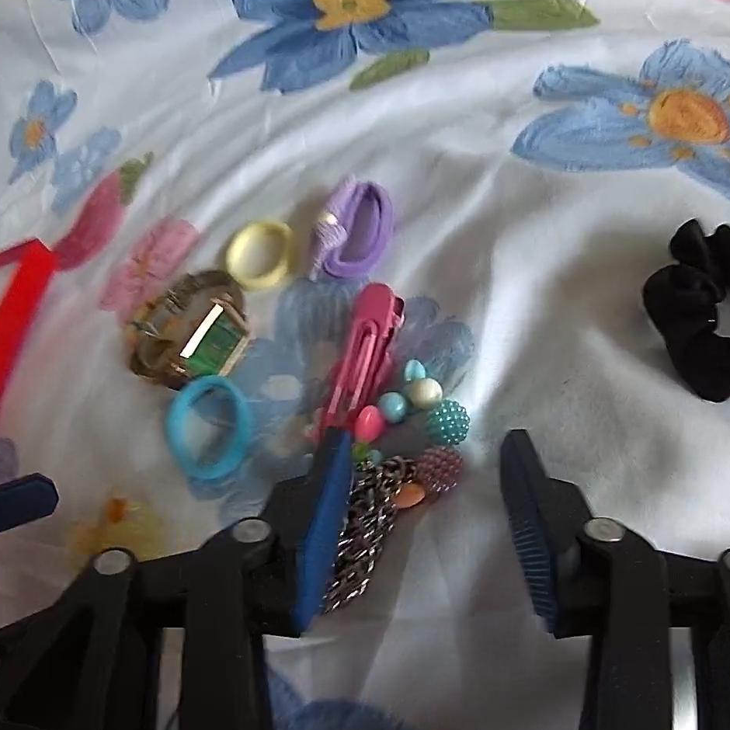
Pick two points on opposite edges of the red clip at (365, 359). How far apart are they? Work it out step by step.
Actual span ≈ 1.7 cm
Endpoints: (342, 353), (390, 367)
Span in the image = √((390 - 342)² + (367 - 353)²) = 50 px
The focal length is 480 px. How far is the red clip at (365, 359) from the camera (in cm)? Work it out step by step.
Distance = focal length × actual span / span in the image = 480 × 1.7 / 50 = 16.3 cm
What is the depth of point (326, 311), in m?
0.184
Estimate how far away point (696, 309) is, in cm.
12.3
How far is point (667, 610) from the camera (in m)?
0.058
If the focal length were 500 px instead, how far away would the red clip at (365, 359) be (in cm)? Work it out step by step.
Distance = focal length × actual span / span in the image = 500 × 1.7 / 50 = 17.0 cm
